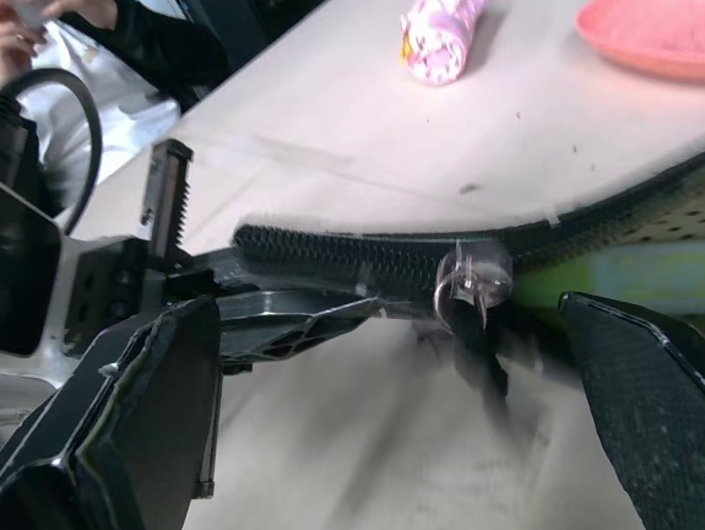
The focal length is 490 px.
From where the picture was taken, point 93,14 is about 79.3 cm away.
Point 372,167 is at a depth of 36.1 cm.
Point 665,524 has a depth from the camera of 7.0 cm.
The distance between the lens and point 115,111 is 84.4 cm.
Point 93,14 and point 372,167 are 72.1 cm apart.
Between point 665,524 and point 153,406, the distance is 7.4 cm.
